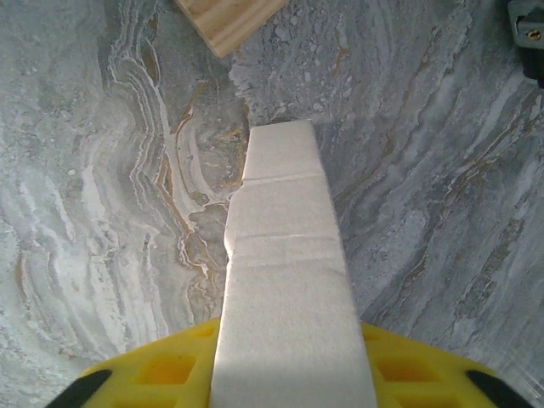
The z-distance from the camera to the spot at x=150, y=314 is 19.3 cm.
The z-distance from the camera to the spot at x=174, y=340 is 7.3 cm.
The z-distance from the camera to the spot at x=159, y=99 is 13.9 cm.
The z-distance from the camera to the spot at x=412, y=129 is 19.3 cm.
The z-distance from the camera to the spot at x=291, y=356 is 6.0 cm.
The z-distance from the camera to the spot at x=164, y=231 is 17.0 cm.
